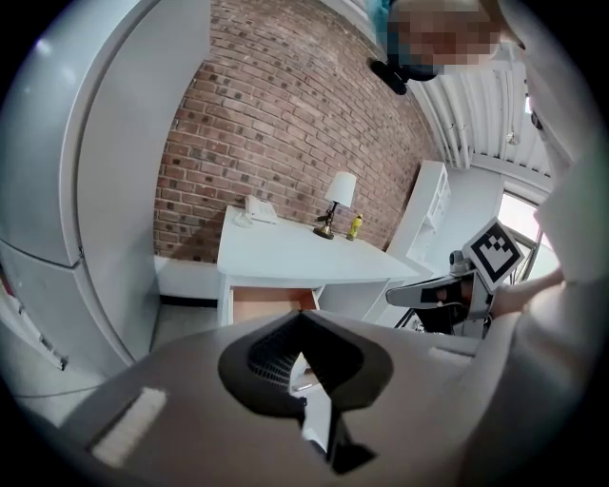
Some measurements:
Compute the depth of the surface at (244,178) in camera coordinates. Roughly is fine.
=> That's 71 centimetres.
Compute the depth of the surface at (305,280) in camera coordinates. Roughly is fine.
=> That's 43 centimetres.
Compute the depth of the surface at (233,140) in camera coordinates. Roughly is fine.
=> That's 60 centimetres.
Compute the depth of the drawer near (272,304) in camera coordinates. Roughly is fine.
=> That's 50 centimetres.
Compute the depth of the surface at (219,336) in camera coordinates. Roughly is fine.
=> That's 6 centimetres.
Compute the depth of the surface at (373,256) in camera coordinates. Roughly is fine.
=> That's 86 centimetres.
